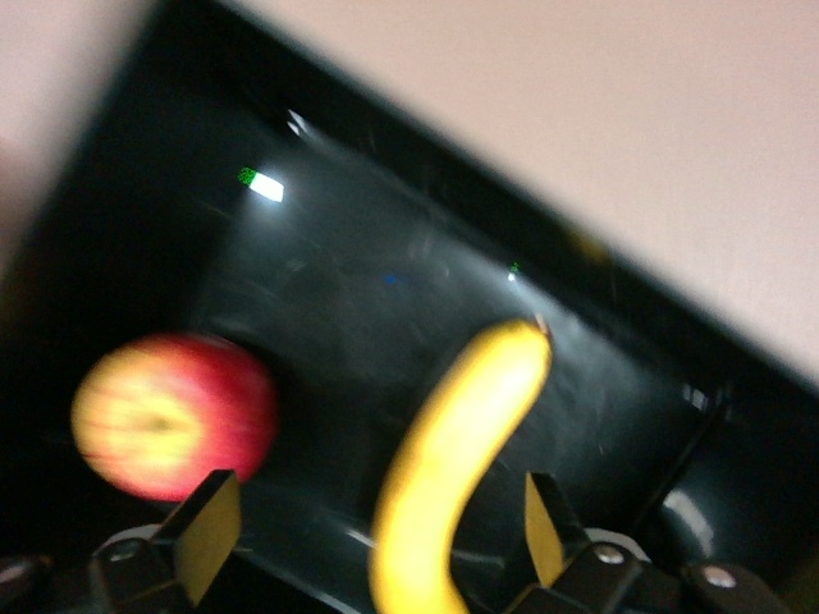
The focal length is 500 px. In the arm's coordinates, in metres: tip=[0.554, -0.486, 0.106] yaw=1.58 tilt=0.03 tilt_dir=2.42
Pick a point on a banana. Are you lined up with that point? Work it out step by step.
Banana: at (493, 383)
Going straight down, the gripper lands at: (391, 413)
Offset right in the picture ≈ 0.047 m
Offset up in the picture ≈ 0.027 m
Picture right, in the arm's axes = (cos(yaw), sin(yaw)) = (cos(1.58), sin(1.58)) = (-0.009, 1.000)
Picture up, in the arm's axes = (-sin(yaw), cos(yaw)) = (-1.000, -0.009)
Move = offset right × picture right + offset up × picture up = 0.047 × (-0.009, 1.000) + 0.027 × (-1.000, -0.009) = (-0.027, 0.047) m
Target = tip + move = (0.554, -0.486) + (-0.027, 0.047) = (0.527, -0.439) m
Length of the move = √((-0.027)² + 0.047²) = 0.054 m
Lined up (within 0.02 m)? 0.054 ≥ 0.02, so no
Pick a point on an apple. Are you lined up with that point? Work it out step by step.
Apple: at (172, 408)
Going straight down, the gripper lands at: (391, 413)
Offset right in the picture ≈ -0.088 m
Offset up in the picture ≈ 0.022 m
Picture right, in the arm's axes = (cos(yaw), sin(yaw)) = (cos(1.58), sin(1.58)) = (-0.009, 1.000)
Picture up, in the arm's axes = (-sin(yaw), cos(yaw)) = (-1.000, -0.009)
Move = offset right × picture right + offset up × picture up = -0.088 × (-0.009, 1.000) + 0.022 × (-1.000, -0.009) = (-0.021, -0.088) m
Target = tip + move = (0.554, -0.486) + (-0.021, -0.088) = (0.533, -0.574) m
Length of the move = √((-0.021)² + (-0.088)²) = 0.090 m
Lined up (within 0.02 m)? 0.090 ≥ 0.02, so no
